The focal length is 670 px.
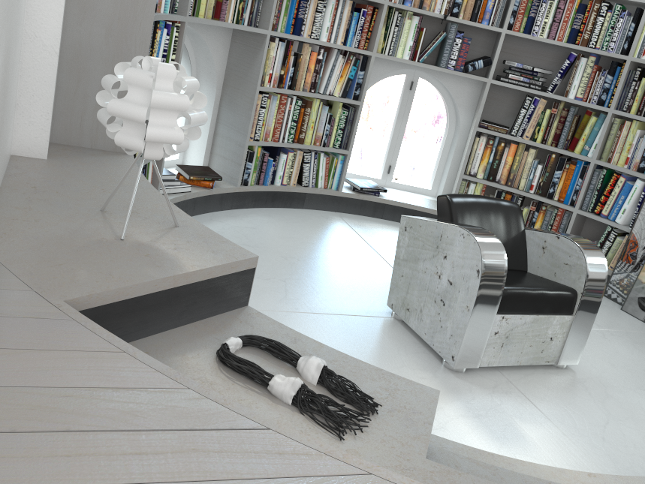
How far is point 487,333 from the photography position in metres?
3.16

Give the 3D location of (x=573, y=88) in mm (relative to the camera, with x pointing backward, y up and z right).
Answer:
(-4978, 1155, 1880)

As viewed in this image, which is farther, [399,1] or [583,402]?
[399,1]

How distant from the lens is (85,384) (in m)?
1.26

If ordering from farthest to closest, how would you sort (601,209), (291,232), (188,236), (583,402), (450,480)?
(601,209)
(291,232)
(583,402)
(188,236)
(450,480)

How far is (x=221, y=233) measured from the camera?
4.26 metres

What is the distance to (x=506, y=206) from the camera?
12.1 feet

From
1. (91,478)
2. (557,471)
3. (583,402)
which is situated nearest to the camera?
(91,478)

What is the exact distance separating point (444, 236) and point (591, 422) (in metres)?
1.06

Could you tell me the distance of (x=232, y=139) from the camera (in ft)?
15.5

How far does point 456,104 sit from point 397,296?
2.50 meters

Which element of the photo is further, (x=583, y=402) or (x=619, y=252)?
(x=619, y=252)

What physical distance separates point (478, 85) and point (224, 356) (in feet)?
14.1

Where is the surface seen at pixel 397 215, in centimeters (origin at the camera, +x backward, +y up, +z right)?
(-547, 22, 62)

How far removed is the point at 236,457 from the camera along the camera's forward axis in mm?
1166

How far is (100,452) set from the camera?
3.60ft

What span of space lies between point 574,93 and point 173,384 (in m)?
4.48

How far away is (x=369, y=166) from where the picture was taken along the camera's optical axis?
1269 inches

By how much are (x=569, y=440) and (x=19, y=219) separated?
2328 millimetres

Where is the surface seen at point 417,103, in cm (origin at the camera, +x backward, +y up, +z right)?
(-3177, 667, 457)

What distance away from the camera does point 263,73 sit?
452cm

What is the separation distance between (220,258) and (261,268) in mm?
1874

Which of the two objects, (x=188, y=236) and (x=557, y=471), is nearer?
(x=188, y=236)
